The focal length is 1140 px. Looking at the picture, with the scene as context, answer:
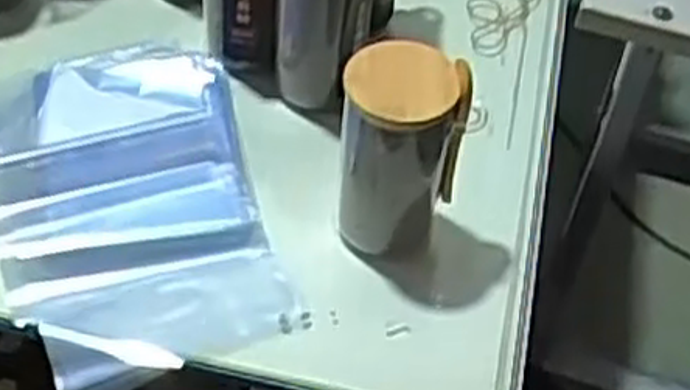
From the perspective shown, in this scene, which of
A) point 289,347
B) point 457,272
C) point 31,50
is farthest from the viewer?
point 31,50

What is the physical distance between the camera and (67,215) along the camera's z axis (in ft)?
2.402

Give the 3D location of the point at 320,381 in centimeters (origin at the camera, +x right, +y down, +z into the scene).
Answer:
(-1.5, 11.1, 68.4)

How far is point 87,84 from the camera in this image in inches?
30.85

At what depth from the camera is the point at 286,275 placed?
0.717 metres

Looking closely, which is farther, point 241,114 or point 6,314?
point 241,114

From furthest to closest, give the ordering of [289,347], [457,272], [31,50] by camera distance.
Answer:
[31,50], [457,272], [289,347]

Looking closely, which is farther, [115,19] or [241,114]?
[115,19]

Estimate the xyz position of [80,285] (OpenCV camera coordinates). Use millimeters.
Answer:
(-164, 56, 700)

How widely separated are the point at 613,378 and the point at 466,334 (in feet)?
2.157

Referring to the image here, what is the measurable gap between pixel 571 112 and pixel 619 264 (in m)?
0.581

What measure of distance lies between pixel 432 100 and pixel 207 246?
18.5cm

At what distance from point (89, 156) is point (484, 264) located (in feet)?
0.890

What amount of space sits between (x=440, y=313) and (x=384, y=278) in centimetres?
4.1

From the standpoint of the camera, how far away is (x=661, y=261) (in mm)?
1518

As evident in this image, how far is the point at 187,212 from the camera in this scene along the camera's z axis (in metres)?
0.748

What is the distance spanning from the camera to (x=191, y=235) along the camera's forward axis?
2.424ft

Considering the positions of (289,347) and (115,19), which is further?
(115,19)

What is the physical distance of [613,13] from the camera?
2.230 feet

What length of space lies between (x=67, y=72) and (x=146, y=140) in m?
0.093

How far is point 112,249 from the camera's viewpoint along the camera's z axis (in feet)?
2.371

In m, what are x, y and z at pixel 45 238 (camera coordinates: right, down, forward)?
(-0.192, 0.028, 0.723)

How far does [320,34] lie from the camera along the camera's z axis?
2.750ft
